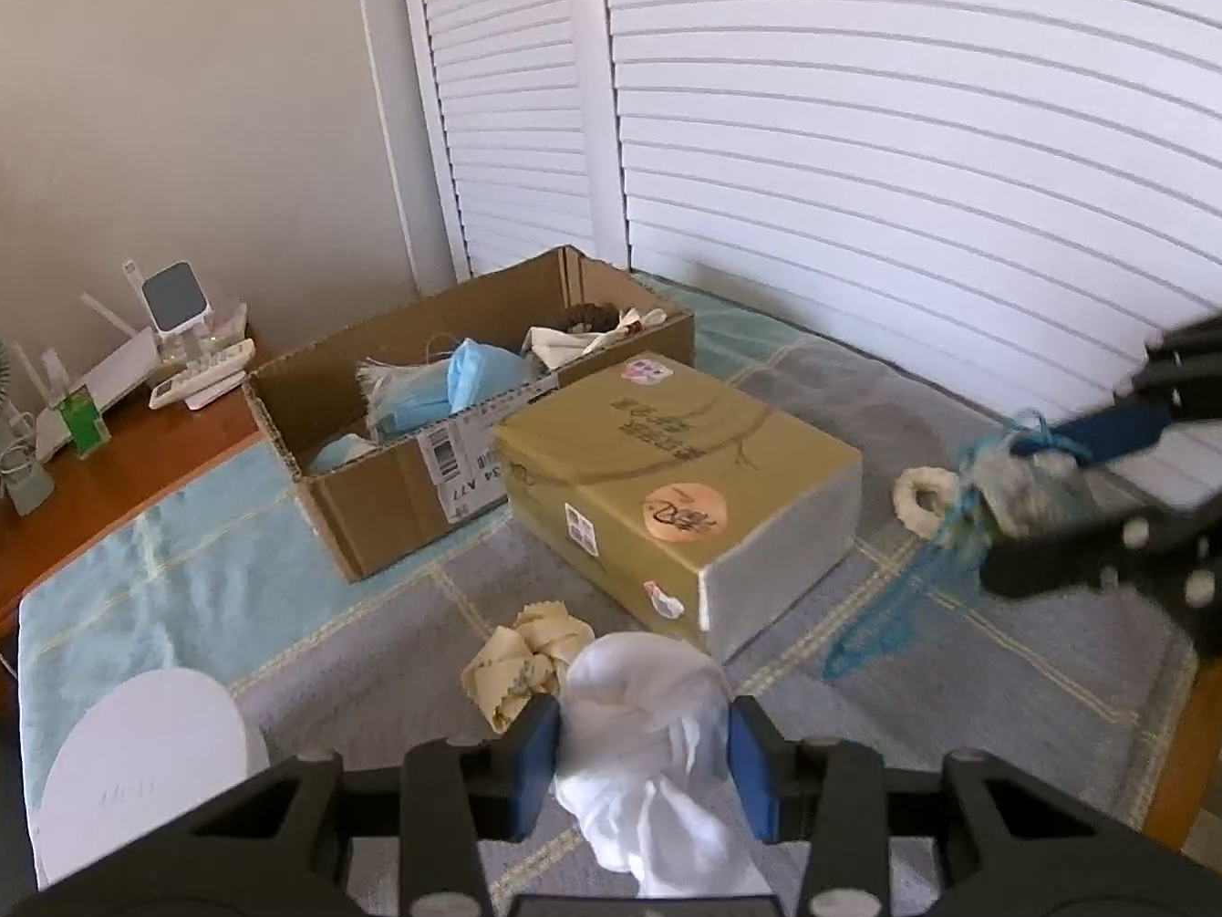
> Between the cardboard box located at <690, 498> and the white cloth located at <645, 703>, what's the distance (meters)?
Estimated: 0.118 meters.
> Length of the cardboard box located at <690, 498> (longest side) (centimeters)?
15.1 centimeters end to end.
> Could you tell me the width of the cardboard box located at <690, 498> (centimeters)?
Somewhere near 10.7 centimeters.
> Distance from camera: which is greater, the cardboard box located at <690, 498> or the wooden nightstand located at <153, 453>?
The wooden nightstand is further away.
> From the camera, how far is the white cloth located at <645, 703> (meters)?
Close to 0.141 meters.
